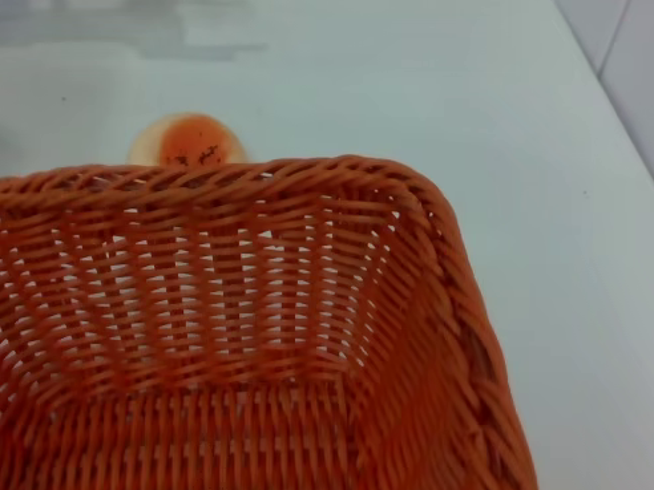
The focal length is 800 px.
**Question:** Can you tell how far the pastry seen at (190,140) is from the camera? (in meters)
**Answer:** 0.418 meters

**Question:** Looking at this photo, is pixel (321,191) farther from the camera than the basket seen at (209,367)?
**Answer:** nope

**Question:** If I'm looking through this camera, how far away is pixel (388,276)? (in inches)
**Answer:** 12.4 inches

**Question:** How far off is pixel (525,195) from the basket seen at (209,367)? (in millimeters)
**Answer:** 235 millimeters

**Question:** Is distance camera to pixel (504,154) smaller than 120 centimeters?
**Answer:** yep

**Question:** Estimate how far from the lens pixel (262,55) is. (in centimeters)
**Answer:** 56.4 centimeters

